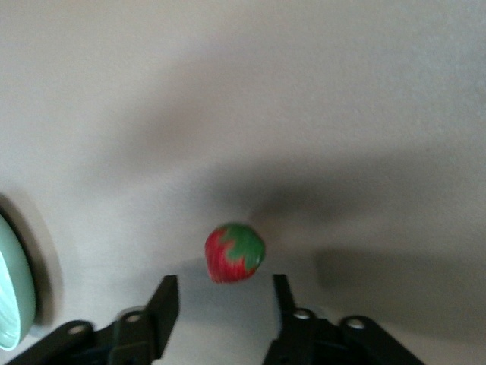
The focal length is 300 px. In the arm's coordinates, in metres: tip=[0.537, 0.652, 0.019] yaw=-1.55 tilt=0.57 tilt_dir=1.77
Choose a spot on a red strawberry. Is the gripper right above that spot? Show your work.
Red strawberry: at (235, 249)
Spot straight below the gripper: (245, 274)
Error right in the picture ≈ 0.009 m (measured in the arm's xy plane; from this camera angle, the point appears left of the landing spot)
Error up in the picture ≈ 0.028 m
Picture right, in the arm's axes = (cos(yaw), sin(yaw)) = (cos(-1.55), sin(-1.55)) = (0.021, -1.000)
Picture up, in the arm's axes = (-sin(yaw), cos(yaw)) = (1.000, 0.021)
Move = error right × picture right + error up × picture up = 0.009 × (0.021, -1.000) + 0.028 × (1.000, 0.021) = (0.028, -0.008) m
Target = tip + move = (0.537, 0.652) + (0.028, -0.008) = (0.565, 0.644) m
Length of the move = √(0.028² + (-0.008)²) = 0.029 m
Lined up (within 0.02 m)? 0.029 ≥ 0.02, so no
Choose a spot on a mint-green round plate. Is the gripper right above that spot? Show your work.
Mint-green round plate: at (17, 294)
Spot straight below the gripper: (245, 274)
Error right in the picture ≈ -0.273 m
Error up in the picture ≈ -0.087 m
Picture right, in the arm's axes = (cos(yaw), sin(yaw)) = (cos(-1.55), sin(-1.55)) = (0.021, -1.000)
Picture up, in the arm's axes = (-sin(yaw), cos(yaw)) = (1.000, 0.021)
Move = error right × picture right + error up × picture up = -0.273 × (0.021, -1.000) + (-0.087) × (1.000, 0.021) = (-0.093, 0.271) m
Target = tip + move = (0.537, 0.652) + (-0.093, 0.271) = (0.444, 0.923) m
Length of the move = √((-0.093)² + 0.271²) = 0.287 m
Lined up (within 0.02 m)? 0.287 ≥ 0.02, so no
